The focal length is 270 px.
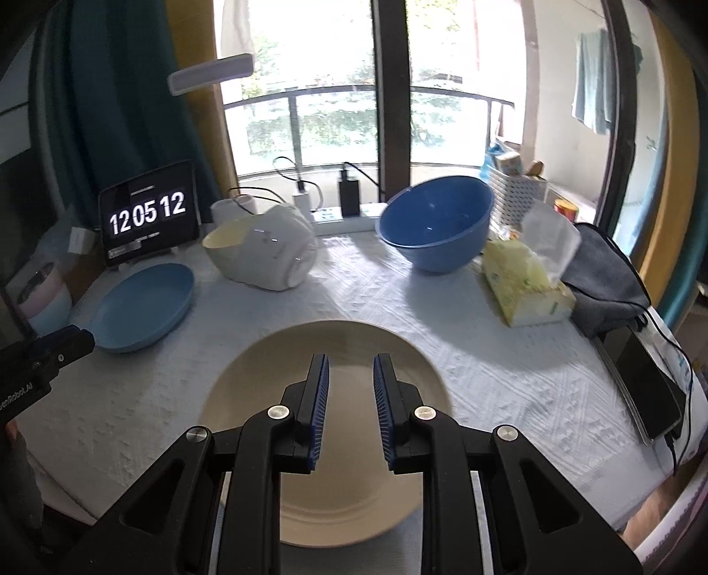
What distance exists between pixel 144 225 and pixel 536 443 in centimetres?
69.5

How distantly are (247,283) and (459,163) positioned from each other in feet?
7.080

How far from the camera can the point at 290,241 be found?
0.302 metres

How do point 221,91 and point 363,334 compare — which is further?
point 221,91

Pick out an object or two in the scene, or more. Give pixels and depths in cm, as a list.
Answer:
- cream plate [354, 341]: 24.9 cm

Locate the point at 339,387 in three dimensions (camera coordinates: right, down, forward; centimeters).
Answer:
(-0.9, 8.6, 22.9)

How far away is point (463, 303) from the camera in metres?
0.317

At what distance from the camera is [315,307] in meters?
0.330

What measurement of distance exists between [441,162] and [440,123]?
33.8 centimetres

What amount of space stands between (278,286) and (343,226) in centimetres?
19.7

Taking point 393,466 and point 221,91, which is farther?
point 221,91

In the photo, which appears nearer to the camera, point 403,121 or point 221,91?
point 221,91

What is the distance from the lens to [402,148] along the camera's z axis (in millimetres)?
543

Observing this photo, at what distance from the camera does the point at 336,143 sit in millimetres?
1786

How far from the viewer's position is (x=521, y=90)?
4.487 ft

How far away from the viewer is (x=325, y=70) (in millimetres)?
1374

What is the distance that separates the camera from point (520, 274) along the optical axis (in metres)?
0.271

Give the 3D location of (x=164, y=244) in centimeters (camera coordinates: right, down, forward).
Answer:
(-37.5, -9.2, 45.5)
